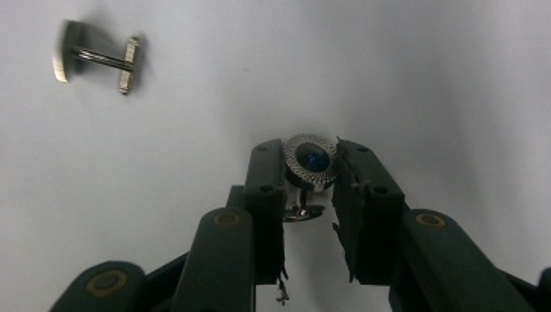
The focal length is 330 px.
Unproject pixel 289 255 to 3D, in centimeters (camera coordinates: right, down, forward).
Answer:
(0.5, 3.8, 12.5)

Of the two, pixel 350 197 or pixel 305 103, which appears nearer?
pixel 350 197

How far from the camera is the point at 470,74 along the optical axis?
0.112 metres

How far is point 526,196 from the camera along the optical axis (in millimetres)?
128

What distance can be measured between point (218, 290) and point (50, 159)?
0.087 meters

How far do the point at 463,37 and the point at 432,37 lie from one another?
1.1 cm

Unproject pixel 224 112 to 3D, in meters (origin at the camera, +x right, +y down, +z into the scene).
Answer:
(-0.017, -0.014, 0.108)

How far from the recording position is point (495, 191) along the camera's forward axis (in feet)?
0.413

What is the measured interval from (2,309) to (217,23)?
0.425ft

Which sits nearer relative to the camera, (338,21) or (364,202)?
(364,202)

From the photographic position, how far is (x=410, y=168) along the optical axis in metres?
0.120

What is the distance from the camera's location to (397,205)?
0.073 metres

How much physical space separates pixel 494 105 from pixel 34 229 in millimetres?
167

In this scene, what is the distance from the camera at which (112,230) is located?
11.6 centimetres

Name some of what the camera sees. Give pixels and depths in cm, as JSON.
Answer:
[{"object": "blue stone", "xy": [312, 158], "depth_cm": 8.9}]

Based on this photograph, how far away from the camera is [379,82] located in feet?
0.360

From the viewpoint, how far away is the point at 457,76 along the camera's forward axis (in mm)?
112
